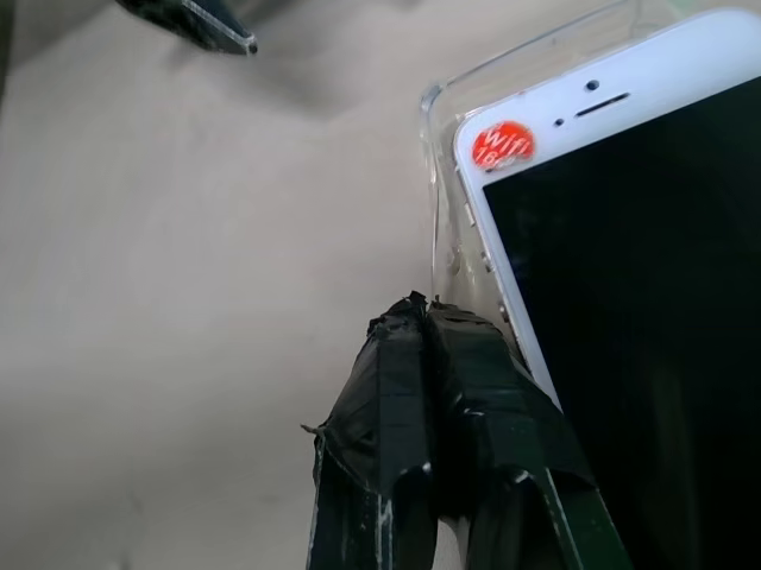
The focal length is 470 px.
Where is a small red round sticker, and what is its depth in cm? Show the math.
Pixel: (505, 143)
Endpoints: (472, 153), (532, 135)
Apparent size = √((532 - 472)² + (153 - 135)²) = 63 px
True size ≈ 1.3 cm
Distance = focal length × true size / apparent size = 470 × 1.3 / 63 = 9.7 cm
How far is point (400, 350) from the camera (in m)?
0.074
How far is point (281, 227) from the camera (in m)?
0.121
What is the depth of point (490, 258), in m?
0.096
